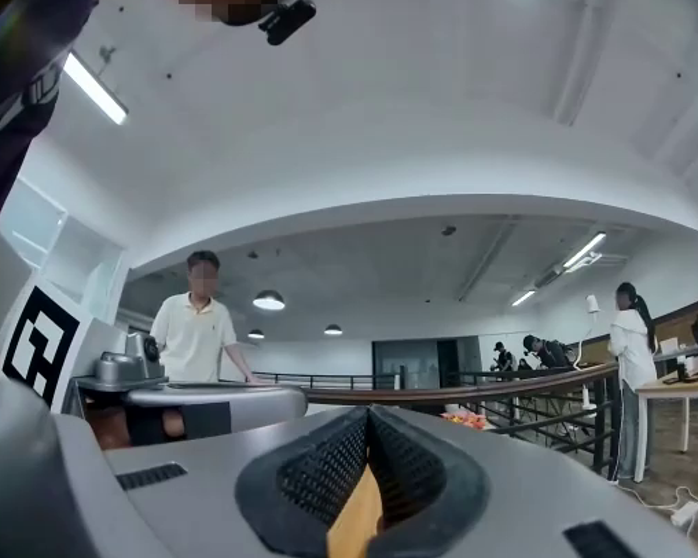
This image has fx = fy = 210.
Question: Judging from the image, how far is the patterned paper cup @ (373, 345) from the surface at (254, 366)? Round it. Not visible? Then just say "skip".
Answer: skip

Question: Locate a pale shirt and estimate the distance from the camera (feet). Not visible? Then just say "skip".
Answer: (198, 337), 4 feet

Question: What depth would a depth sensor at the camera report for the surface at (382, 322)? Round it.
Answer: about 21 feet

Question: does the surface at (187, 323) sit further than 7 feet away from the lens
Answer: nope

